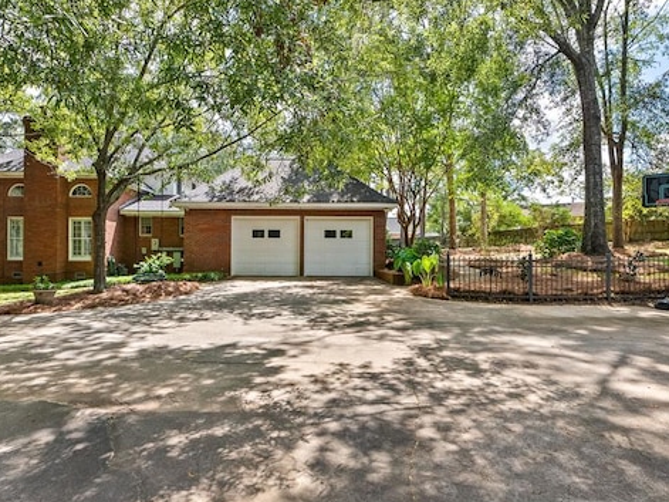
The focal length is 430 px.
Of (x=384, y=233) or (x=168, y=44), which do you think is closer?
(x=168, y=44)

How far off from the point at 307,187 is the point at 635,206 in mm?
21186

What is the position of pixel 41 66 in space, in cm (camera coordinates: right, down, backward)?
(-334, -211, -467)

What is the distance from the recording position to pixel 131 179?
11.5 m

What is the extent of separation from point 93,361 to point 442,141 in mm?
13605

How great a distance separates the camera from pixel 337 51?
24.2 ft

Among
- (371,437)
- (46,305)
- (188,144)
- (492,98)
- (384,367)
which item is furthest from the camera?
(492,98)

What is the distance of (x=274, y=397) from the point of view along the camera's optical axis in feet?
13.3

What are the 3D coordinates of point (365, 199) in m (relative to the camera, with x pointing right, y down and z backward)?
(1.12, -1.91, -16.21)

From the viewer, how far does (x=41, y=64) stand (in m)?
4.69

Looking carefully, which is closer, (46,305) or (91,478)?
(91,478)

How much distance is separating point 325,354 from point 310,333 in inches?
50.6

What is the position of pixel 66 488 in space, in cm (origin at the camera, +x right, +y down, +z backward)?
(-162, 143, -246)

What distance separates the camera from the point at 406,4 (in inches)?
363

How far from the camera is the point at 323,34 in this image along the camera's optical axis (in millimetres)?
6840

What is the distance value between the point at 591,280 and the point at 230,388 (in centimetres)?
1002

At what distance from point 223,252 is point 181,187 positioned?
319 inches

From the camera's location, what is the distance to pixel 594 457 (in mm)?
3067

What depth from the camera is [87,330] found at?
23.1ft

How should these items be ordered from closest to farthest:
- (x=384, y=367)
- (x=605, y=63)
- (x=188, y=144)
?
(x=384, y=367) < (x=188, y=144) < (x=605, y=63)

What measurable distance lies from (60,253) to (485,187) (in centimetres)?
1621

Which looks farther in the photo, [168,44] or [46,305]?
[46,305]

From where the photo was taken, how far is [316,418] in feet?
11.8
